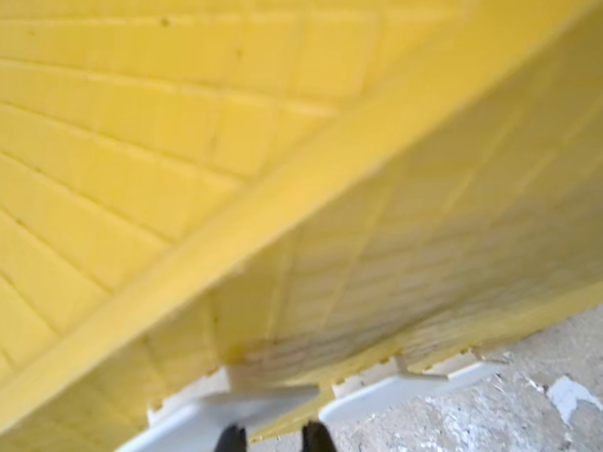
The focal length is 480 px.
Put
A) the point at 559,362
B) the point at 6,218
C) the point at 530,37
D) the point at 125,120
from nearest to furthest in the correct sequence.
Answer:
the point at 530,37
the point at 125,120
the point at 6,218
the point at 559,362

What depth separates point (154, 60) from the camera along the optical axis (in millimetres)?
61

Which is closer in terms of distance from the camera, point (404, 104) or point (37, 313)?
point (404, 104)

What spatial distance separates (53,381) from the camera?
0.06 m

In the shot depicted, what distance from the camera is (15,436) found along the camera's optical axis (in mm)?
72

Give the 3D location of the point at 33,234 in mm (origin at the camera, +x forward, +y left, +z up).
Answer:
(76, 44, -1)

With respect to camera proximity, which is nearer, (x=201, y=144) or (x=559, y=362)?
(x=201, y=144)

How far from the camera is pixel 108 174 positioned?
6.4 centimetres

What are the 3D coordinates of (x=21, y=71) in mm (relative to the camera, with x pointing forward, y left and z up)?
(92, 58, 30)

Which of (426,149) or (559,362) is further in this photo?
(559,362)

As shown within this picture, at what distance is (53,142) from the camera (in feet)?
0.25

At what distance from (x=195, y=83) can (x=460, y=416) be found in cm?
24.1

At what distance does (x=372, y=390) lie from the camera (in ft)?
0.40

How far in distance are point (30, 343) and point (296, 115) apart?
0.180 feet

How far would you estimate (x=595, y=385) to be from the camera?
0.22 m

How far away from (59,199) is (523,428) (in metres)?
0.23

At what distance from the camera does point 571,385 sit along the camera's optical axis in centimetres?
22.8

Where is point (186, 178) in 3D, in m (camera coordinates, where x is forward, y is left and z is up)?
(0.054, 0.013, 0.005)

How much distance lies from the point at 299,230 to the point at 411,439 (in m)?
0.25

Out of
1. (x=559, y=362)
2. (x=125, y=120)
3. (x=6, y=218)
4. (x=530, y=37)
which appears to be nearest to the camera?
(x=530, y=37)

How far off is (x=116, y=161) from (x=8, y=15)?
0.07 m

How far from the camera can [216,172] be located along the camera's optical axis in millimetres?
51
